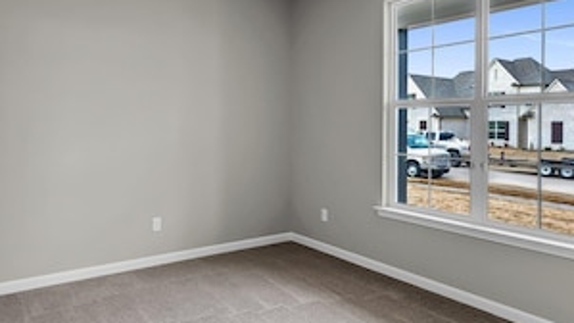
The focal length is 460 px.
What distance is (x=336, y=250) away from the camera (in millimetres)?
4597

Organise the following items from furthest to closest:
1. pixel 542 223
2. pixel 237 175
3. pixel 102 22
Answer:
1. pixel 237 175
2. pixel 102 22
3. pixel 542 223

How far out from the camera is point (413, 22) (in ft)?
12.8

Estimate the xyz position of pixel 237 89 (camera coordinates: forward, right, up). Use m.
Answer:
(4.67, -0.53, 0.76)

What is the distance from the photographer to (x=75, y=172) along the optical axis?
146 inches

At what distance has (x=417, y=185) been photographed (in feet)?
13.0

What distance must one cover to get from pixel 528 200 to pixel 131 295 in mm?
2908

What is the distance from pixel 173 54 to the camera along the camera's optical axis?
4183 millimetres

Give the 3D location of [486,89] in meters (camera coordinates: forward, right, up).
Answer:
(3.41, 1.44, 0.54)

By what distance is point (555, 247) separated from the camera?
116 inches

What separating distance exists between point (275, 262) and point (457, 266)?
1613mm

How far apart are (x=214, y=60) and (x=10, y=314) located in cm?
272

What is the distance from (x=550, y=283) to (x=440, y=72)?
5.50ft

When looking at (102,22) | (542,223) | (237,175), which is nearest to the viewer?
(542,223)

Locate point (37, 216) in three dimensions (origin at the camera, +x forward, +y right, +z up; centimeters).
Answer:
(354, -198, -42)

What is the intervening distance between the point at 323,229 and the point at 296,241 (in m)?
0.45

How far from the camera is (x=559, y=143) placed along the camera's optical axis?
303 centimetres

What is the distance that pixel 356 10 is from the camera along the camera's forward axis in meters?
4.24

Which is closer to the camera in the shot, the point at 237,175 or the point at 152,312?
the point at 152,312

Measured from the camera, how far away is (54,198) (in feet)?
11.9

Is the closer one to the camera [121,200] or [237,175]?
[121,200]

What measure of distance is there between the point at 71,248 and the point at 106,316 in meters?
0.88

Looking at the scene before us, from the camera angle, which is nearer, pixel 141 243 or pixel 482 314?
pixel 482 314
